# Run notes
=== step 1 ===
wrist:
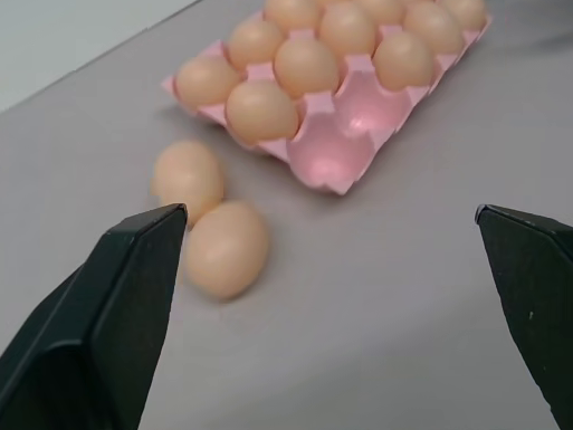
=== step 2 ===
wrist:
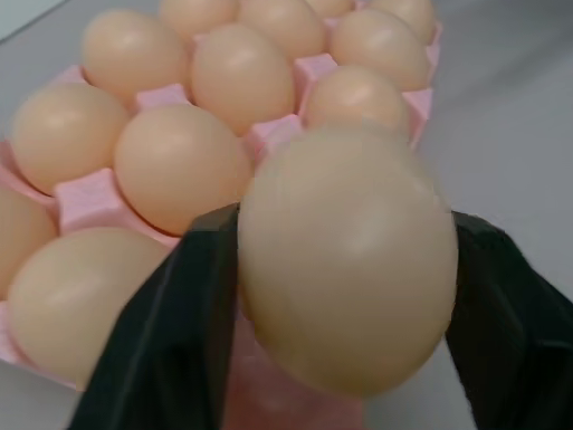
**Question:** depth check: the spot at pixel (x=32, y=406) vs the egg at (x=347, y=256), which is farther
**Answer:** The spot at pixel (x=32, y=406) is further away.

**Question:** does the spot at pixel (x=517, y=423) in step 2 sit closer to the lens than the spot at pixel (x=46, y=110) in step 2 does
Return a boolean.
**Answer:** True

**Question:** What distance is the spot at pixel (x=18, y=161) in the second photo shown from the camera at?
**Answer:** About 0.129 m from the camera.

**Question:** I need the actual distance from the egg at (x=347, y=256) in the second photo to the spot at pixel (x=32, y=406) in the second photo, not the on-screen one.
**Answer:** Roughly 0.099 m in a straight line.

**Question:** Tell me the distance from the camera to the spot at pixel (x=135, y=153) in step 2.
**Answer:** About 0.117 m from the camera.

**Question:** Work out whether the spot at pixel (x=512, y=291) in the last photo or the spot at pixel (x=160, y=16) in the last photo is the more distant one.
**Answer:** The farther one is the spot at pixel (x=160, y=16) in the last photo.

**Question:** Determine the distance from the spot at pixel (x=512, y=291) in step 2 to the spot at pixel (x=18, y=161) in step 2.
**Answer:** roughly 0.133 m

